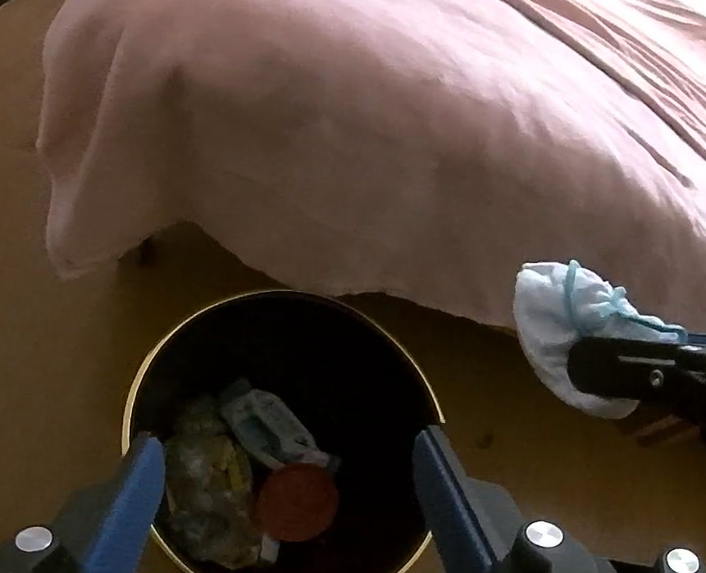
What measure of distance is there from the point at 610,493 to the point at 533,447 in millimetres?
199

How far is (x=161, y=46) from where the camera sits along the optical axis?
0.252 m

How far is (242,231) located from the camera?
0.385 metres

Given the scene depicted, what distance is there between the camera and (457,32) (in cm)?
38.8

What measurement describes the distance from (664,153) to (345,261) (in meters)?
0.367

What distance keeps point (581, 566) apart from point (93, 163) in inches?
12.91

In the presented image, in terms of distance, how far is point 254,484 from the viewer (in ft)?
1.601

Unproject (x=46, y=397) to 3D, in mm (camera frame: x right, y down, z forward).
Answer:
(-343, 123, 483)

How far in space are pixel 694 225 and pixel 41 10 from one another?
3.836 ft

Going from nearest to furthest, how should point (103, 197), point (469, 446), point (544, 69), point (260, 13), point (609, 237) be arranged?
1. point (260, 13)
2. point (103, 197)
3. point (609, 237)
4. point (544, 69)
5. point (469, 446)

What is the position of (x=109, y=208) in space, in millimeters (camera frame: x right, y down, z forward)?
(-172, -58, 328)

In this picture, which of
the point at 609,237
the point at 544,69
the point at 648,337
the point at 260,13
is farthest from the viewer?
the point at 544,69

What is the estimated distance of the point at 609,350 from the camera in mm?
148

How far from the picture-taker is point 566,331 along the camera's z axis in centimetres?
16.6

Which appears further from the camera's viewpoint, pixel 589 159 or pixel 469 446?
pixel 469 446

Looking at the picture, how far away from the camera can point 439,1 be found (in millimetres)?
423

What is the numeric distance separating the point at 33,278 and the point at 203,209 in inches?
13.02

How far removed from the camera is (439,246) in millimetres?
377

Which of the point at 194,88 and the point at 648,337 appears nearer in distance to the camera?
the point at 648,337

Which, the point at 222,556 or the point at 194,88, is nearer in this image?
the point at 194,88

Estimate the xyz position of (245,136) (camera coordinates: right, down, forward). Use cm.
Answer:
(-6.5, -9.4, 30.0)

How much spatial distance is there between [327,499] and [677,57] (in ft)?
4.274

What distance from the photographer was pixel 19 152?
0.620 m
